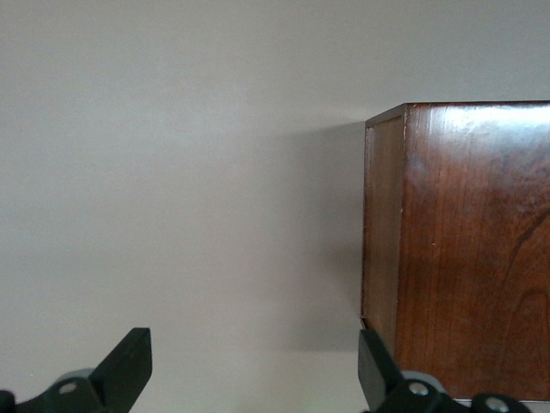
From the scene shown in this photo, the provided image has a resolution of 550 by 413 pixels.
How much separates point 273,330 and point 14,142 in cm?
56.8

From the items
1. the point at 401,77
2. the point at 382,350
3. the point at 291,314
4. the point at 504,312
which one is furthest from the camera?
the point at 291,314

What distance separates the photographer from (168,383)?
2.202 feet

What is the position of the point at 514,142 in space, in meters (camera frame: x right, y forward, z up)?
(0.251, 0.367, 0.067)

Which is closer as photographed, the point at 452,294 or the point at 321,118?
the point at 452,294

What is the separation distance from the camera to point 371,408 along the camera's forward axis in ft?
0.44

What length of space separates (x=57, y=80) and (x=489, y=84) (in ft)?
2.33

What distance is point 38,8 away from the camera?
58.5 centimetres

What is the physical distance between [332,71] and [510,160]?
1.000 feet

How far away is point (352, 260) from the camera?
613 mm

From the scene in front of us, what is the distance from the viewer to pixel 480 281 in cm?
38.9

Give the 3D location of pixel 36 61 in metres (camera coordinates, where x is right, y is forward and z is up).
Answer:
(-0.401, 0.597, 0.244)

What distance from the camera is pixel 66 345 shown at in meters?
0.67

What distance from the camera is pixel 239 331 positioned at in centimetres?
64.6

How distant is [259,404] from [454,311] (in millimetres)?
444

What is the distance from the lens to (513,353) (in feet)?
1.31

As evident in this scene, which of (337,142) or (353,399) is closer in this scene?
(337,142)

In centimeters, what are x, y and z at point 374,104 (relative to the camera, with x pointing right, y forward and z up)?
(16.2, 57.4, 16.5)

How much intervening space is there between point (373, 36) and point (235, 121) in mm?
258

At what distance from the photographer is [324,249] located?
613 mm

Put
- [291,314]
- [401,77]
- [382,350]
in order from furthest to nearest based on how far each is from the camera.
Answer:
1. [291,314]
2. [401,77]
3. [382,350]

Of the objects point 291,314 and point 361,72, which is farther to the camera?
point 291,314

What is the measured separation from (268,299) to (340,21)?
18.87 inches
